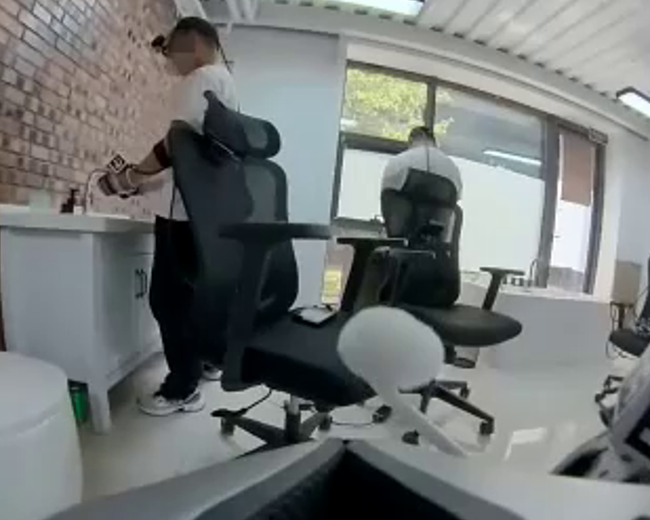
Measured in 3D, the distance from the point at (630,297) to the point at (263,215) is 4.66 m.
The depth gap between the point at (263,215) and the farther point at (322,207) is 1.74 m.
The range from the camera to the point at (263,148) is 1.13 m.
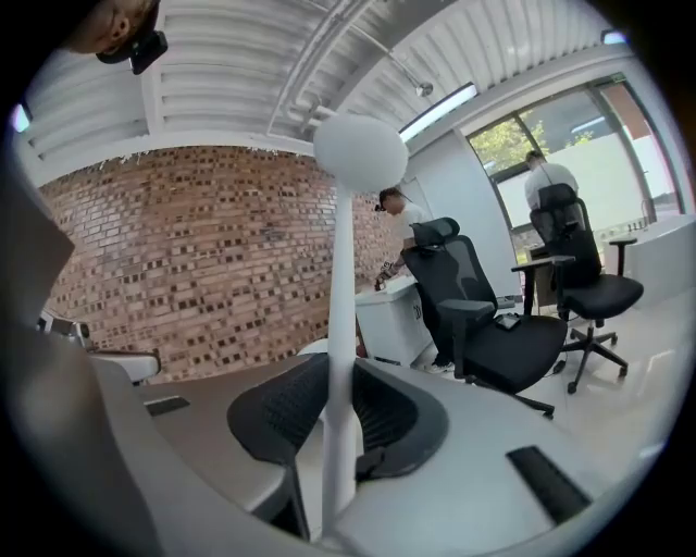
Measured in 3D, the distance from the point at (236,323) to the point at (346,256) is 1.21 m.
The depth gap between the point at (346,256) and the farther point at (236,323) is 0.86 m.
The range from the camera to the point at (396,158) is 0.14 m.
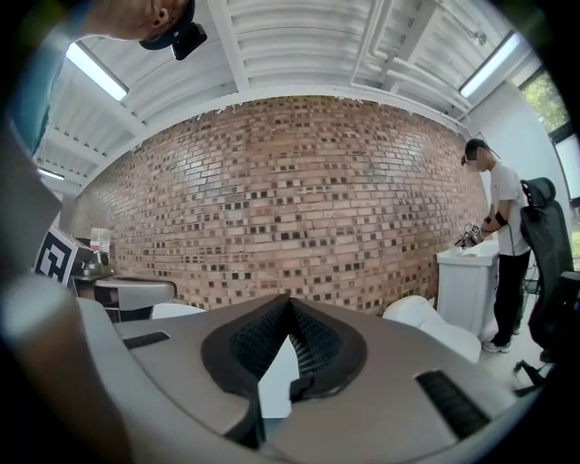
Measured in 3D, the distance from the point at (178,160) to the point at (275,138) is 0.95 m.
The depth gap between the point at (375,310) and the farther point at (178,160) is 0.21 m.
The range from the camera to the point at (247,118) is 1.05 m.
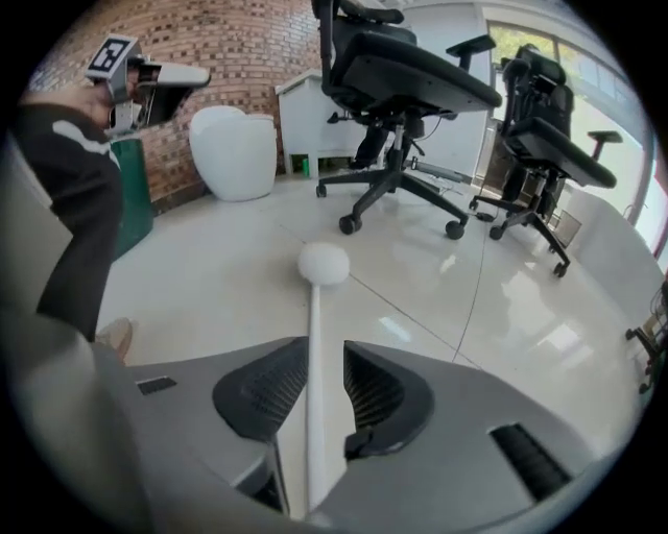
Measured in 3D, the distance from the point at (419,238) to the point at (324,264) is 0.36 m.
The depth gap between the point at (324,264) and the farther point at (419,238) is 0.19 m.
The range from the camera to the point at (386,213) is 0.61 m.
